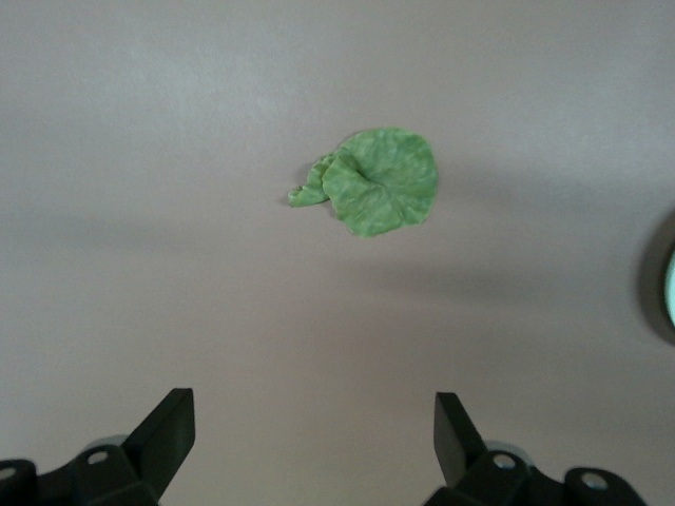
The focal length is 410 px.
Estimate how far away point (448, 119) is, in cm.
39.3
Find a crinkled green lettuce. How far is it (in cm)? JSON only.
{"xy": [378, 179], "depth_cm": 40.5}
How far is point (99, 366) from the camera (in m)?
0.479
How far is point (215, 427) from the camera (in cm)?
49.9
